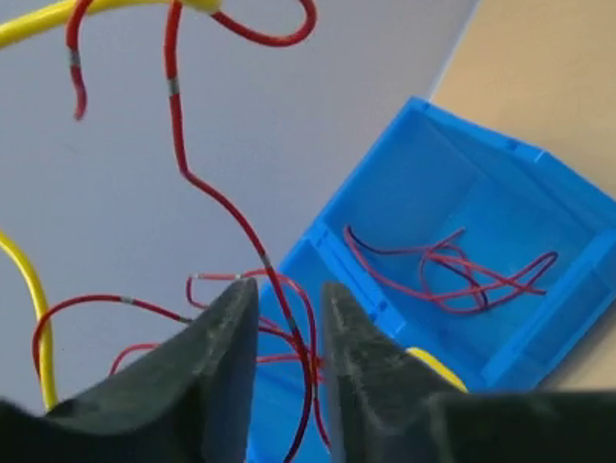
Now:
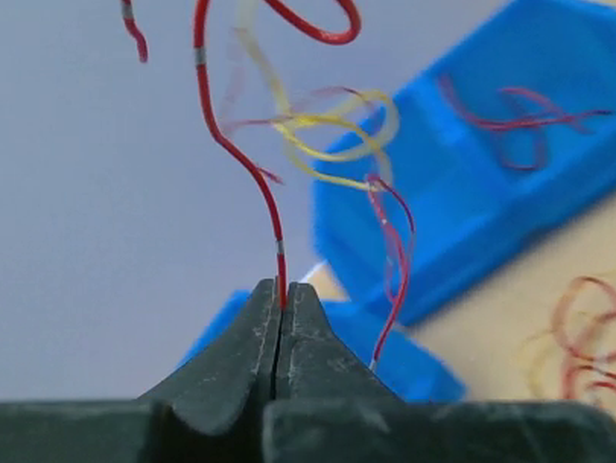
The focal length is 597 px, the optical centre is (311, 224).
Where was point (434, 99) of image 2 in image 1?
[353, 281]
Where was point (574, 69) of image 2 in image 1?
[480, 181]
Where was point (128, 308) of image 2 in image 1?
out of view
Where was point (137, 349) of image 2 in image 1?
out of view
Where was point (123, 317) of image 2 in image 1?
out of view
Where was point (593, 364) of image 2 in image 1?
out of view
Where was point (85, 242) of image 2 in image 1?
out of view
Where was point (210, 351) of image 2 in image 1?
on the gripper
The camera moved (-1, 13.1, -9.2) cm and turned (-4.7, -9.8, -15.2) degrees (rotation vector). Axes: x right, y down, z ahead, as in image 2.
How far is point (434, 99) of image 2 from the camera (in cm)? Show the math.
Match in image 1: (353, 281)
Lens distortion: small
Corrected for the turn = (353, 281) rotated by (4.7, 9.8, 15.2) degrees = (446, 256)
Parallax in y = 256 − 99 = 157 px
Pixels from centre = 256 − 224 = 32 px
Depth = (focal length × move down − pixels from centre × move ahead) / parallax = (597 × 13.1 − 32 × (-9.2)) / 157 = (7820.7 − (-294.4)) / 157 = 8115.1 / 157 = 51.7 cm
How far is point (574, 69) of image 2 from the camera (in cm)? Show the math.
Match in image 1: (480, 181)
Lens distortion: small
Corrected for the turn = (480, 181) rotated by (4.7, 9.8, 15.2) degrees = (610, 191)
Parallax in y = 191 − 69 = 122 px
Pixels from centre = 191 − 224 = -33 px
Depth = (focal length × move down − pixels from centre × move ahead) / parallax = (597 × 13.1 − (-33) × (-9.2)) / 122 = (7820.7 − 303.6) / 122 = 7517.1 / 122 = 61.6 cm
